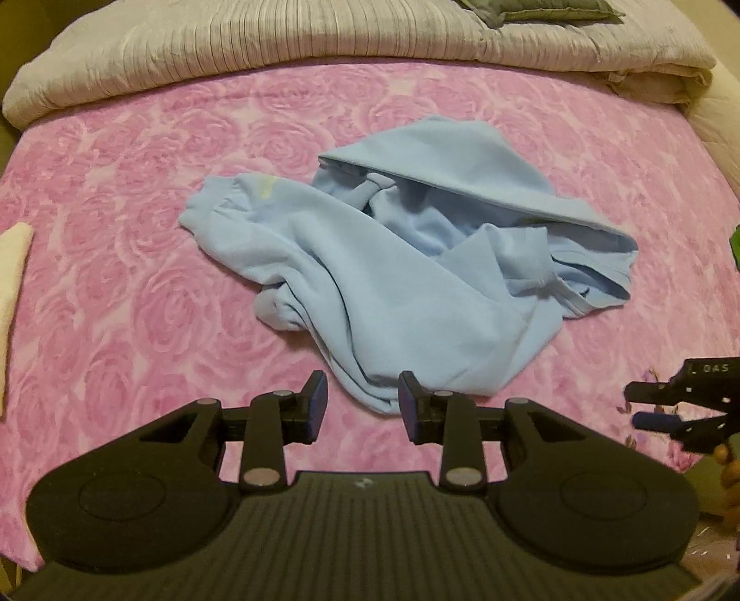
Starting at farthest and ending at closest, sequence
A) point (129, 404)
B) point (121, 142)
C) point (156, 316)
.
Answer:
point (121, 142)
point (156, 316)
point (129, 404)

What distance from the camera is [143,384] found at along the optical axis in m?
0.33

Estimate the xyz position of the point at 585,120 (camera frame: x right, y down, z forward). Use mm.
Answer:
(463, -376, 530)

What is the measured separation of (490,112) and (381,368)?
486 millimetres

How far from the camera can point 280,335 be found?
14.38 inches

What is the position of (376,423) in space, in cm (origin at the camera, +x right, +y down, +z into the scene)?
(1.5, 12.2, 33.4)

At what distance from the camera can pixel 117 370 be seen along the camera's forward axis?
0.33m

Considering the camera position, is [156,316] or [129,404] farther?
[156,316]

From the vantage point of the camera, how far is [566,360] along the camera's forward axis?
365 mm

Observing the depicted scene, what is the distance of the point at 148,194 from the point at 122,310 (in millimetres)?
178

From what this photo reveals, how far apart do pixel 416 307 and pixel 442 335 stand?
3.7 centimetres

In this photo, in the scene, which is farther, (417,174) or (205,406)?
(417,174)

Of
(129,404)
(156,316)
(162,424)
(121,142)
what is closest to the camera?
(162,424)

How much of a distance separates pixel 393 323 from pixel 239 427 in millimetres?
233

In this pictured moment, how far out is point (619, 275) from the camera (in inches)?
15.09

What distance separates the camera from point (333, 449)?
0.32 meters

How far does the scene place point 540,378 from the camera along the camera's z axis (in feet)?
1.17

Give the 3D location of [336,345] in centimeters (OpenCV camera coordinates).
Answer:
(-2.3, 3.9, 31.1)

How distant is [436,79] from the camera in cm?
52.3

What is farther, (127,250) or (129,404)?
(127,250)

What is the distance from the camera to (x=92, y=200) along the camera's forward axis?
1.351ft

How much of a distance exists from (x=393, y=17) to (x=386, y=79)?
134 mm

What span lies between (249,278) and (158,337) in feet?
0.44
